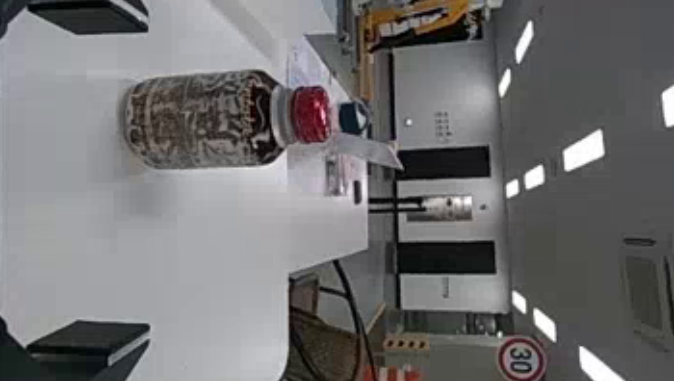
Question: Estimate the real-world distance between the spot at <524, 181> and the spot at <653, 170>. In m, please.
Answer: 4.14

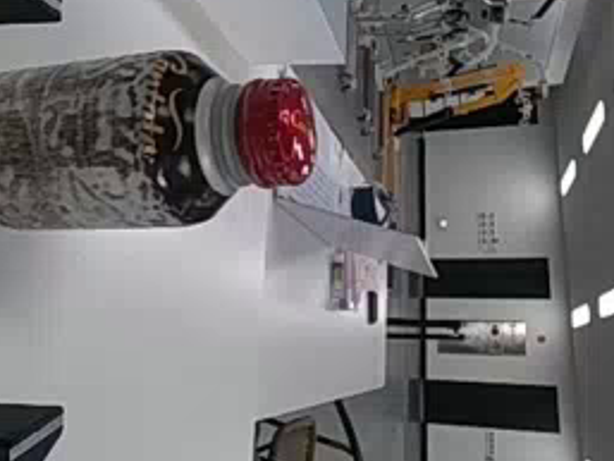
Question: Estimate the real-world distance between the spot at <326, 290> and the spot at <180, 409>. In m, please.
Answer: 0.77

